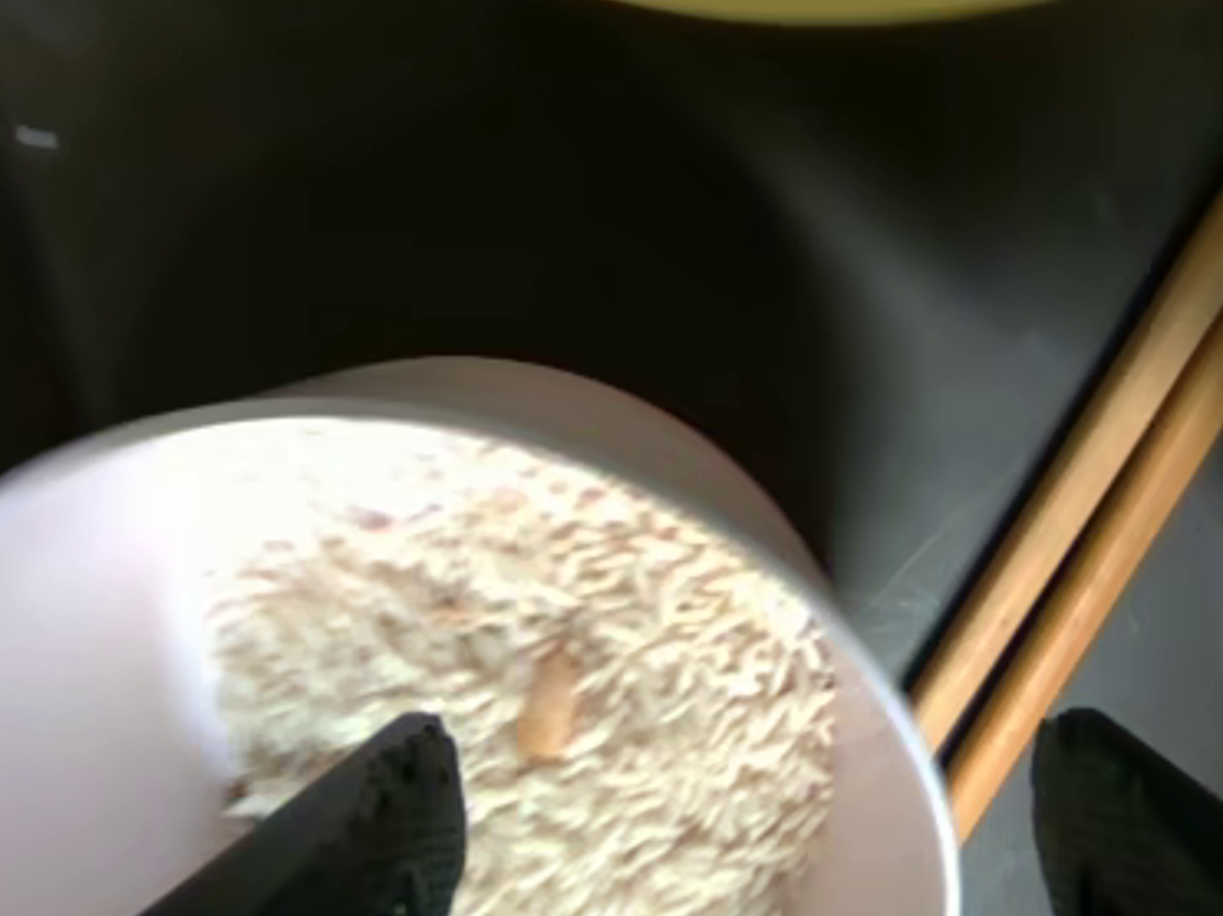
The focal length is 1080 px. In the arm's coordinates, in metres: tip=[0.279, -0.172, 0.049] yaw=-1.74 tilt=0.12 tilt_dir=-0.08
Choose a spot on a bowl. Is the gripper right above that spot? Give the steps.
Bowl: pixel (21, 756)
Spot straight below the gripper: (732, 551)
Offset right in the image ~ -0.079 m
Offset up in the image ~ -0.014 m
Image right, in the arm's axes = (cos(yaw), sin(yaw)) = (cos(-1.74), sin(-1.74)) = (-0.168, -0.986)
Image up, in the arm's axes = (-sin(yaw), cos(yaw)) = (0.986, -0.168)
Move = offset right * image right + offset up * image up = -0.079 * (-0.168, -0.986) + (-0.014) * (0.986, -0.168) = (-0.001, 0.080) m
Target = tip + move = (0.279, -0.172) + (-0.001, 0.080) = (0.278, -0.092) m
Distance to move = sqrt((-0.001)**2 + 0.080**2) = 0.080 m
Lined up (within 0.02 m)? 0.080 >= 0.02, so no
